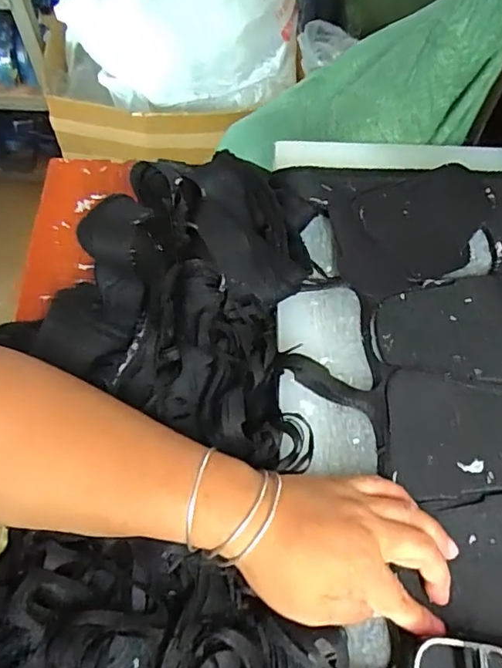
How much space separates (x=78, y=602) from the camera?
354 mm

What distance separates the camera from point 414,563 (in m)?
0.343

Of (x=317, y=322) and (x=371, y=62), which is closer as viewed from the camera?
(x=317, y=322)

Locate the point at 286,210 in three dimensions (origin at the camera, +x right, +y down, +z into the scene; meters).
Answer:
(0.032, -0.111, 0.472)

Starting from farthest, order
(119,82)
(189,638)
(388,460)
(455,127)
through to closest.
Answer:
(119,82) → (455,127) → (388,460) → (189,638)

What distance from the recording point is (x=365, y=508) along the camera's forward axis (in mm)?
356

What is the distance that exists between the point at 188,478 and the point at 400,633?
170 mm

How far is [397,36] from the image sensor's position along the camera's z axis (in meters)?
0.551

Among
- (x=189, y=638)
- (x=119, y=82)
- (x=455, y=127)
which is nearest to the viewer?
(x=189, y=638)

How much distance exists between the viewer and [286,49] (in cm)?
118.4

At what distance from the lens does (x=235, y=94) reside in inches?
45.09

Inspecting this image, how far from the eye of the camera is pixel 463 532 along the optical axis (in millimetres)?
380

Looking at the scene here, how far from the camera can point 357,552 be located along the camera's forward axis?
323 mm

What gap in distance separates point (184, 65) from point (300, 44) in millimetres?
273

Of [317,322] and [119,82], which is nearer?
[317,322]

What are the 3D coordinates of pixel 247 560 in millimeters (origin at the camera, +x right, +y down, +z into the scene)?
(-1, 136, 334)

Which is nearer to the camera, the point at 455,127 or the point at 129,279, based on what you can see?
the point at 129,279

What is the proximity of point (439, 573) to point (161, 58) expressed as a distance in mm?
1071

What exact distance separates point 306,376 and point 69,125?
998mm

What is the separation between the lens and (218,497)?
335mm

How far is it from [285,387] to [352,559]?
0.144 m

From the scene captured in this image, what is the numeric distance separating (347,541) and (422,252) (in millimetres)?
265

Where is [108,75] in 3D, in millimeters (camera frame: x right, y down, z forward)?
(-301, -548, 1126)
